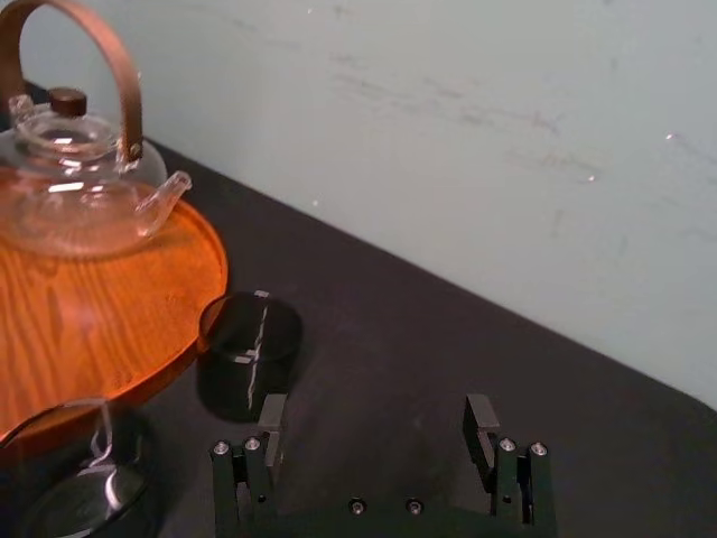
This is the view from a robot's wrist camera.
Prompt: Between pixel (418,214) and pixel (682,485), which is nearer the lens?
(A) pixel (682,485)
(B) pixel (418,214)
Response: A

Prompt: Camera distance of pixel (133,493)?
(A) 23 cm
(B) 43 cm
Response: A

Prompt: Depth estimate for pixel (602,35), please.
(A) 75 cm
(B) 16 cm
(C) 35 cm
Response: C

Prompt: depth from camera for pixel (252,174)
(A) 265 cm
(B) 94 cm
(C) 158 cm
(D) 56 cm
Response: D

